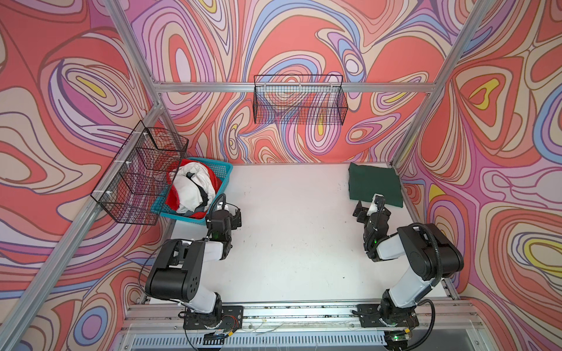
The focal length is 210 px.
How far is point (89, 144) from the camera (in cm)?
63.0
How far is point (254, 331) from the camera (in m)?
0.719
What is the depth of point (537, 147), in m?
0.568
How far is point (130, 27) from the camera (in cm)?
76.5
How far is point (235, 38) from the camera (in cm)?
81.9
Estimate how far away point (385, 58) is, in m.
0.862
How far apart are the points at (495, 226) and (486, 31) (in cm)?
65.0
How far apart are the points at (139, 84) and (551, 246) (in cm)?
140.1
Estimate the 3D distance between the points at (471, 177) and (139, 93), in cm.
129.7
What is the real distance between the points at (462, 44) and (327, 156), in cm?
71.4
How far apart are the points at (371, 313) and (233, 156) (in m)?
0.990
